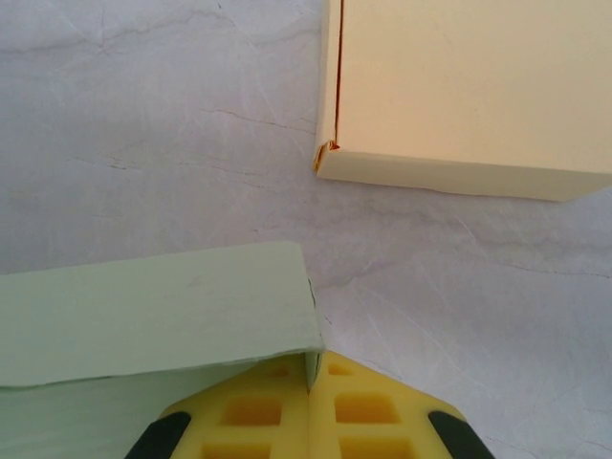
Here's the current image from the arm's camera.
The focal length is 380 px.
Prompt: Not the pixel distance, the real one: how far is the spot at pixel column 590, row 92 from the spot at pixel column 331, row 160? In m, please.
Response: Straight line: 0.127 metres.

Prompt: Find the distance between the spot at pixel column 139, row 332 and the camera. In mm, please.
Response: It's roughly 73 millimetres from the lens.

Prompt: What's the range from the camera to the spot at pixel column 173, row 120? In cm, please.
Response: Roughly 20.4 centimetres.

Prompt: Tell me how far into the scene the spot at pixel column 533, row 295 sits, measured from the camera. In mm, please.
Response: It's 203 millimetres away.

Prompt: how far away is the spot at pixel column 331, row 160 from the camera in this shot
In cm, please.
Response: Roughly 17.1 centimetres from the viewpoint.

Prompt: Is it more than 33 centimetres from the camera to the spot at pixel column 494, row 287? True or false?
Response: false

